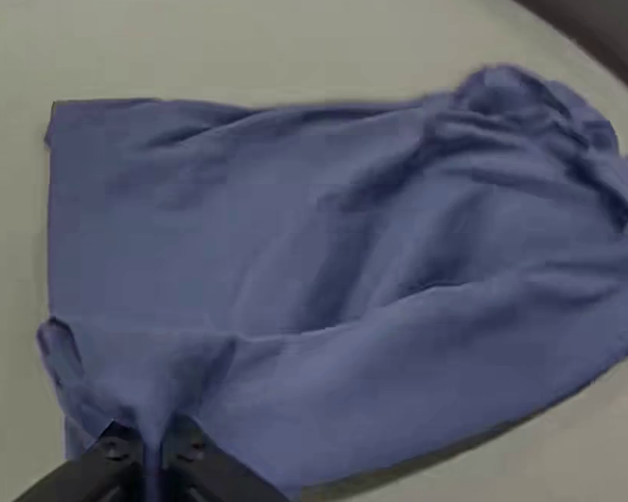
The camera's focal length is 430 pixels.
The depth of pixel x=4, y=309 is 21.7 centimetres.
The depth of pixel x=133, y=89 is 38.7 centimetres.
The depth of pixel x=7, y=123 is 32.0 centimetres.
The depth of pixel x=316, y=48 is 51.8 centimetres.
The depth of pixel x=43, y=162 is 29.9 centimetres.
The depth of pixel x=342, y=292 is 27.9 centimetres.
